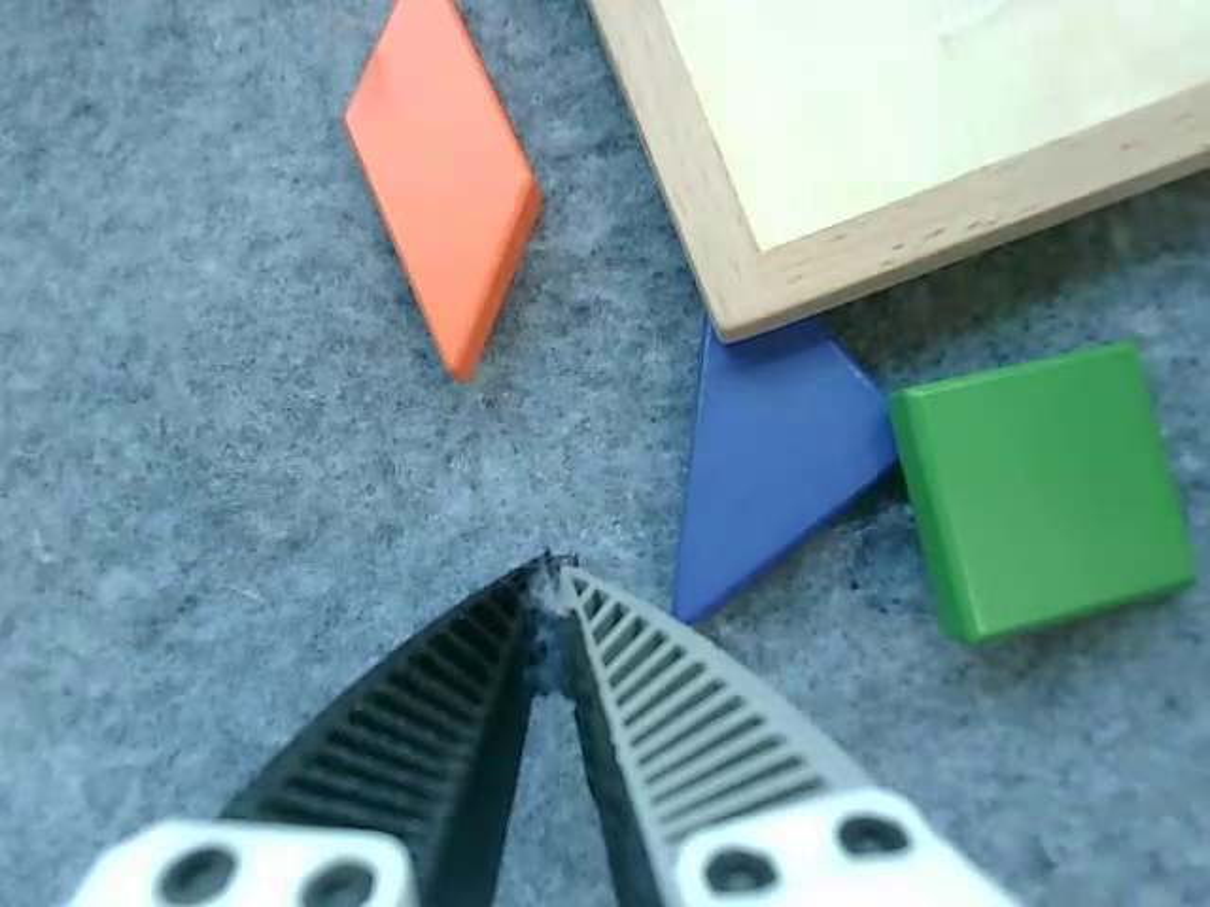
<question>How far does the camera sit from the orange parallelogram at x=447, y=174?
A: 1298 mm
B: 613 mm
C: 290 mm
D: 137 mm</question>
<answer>D</answer>
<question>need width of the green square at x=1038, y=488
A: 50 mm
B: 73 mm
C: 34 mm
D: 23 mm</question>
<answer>C</answer>
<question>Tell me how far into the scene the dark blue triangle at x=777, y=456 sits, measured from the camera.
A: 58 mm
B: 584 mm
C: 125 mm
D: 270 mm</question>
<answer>C</answer>
